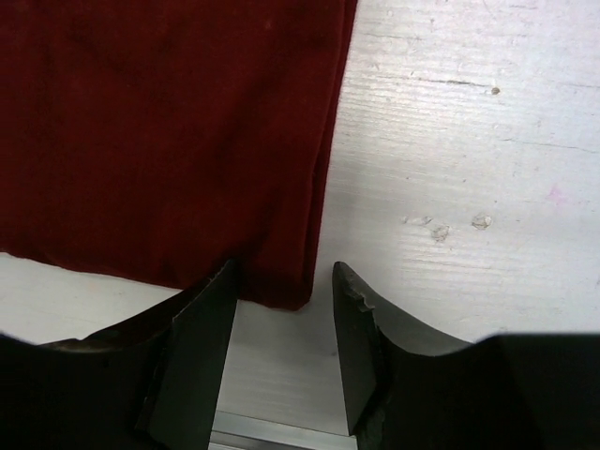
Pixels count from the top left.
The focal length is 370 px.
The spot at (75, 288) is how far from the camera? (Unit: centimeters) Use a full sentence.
The spot at (75, 288) lies at roughly 17.0 cm from the camera.
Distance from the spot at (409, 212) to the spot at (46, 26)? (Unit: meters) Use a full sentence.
The estimated distance from the spot at (409, 212) to the spot at (46, 26) is 0.159 m.
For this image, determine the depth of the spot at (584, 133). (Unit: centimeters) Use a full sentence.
From where the picture was taken, the spot at (584, 133) is about 12.8 cm away.
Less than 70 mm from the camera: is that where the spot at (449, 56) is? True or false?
false
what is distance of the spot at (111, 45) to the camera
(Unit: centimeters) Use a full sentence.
The z-distance from the camera to the spot at (111, 45) is 14.0 cm.
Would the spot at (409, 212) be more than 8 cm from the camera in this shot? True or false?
true
